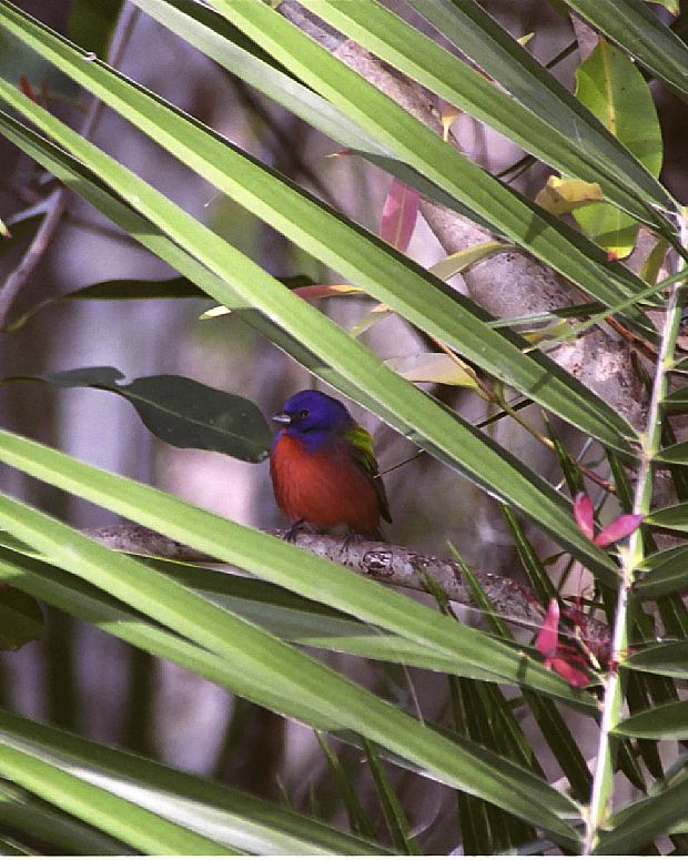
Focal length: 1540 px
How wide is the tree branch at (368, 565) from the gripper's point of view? ~2.0 centimetres
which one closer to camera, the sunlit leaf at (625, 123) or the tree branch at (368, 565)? the sunlit leaf
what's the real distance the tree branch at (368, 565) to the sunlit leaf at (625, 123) ~34.5 centimetres
